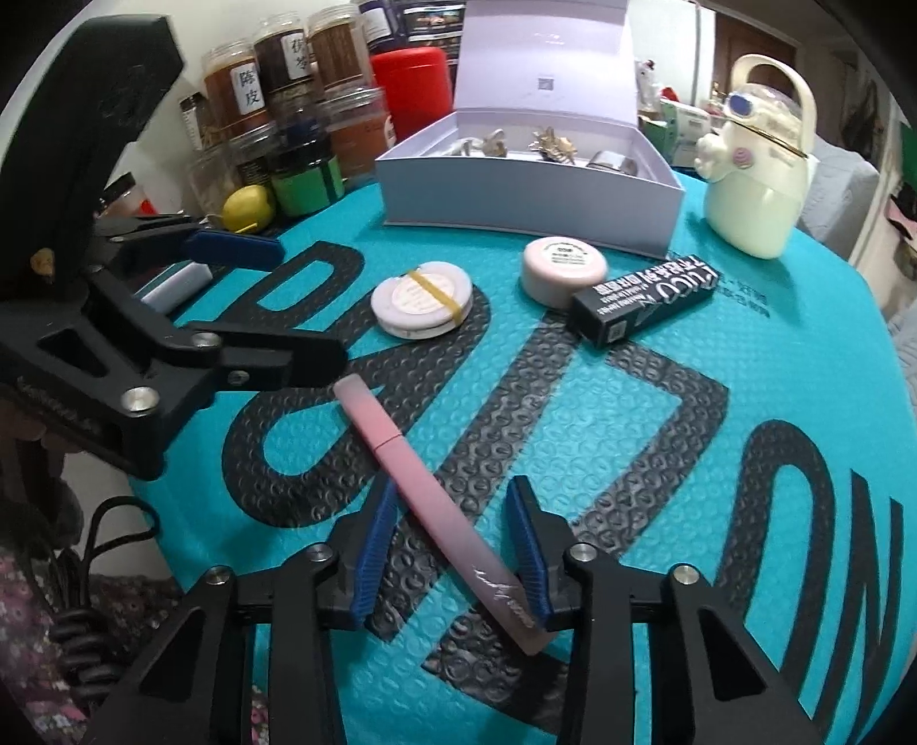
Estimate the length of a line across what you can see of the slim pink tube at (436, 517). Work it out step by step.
Physical size ≈ 1.3 cm
Endpoints: (424, 527), (455, 504)
Size in the image = √((455 - 424)² + (527 - 504)²) = 39 px
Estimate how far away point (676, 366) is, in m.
0.153
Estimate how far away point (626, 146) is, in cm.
30.2
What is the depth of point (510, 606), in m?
0.093
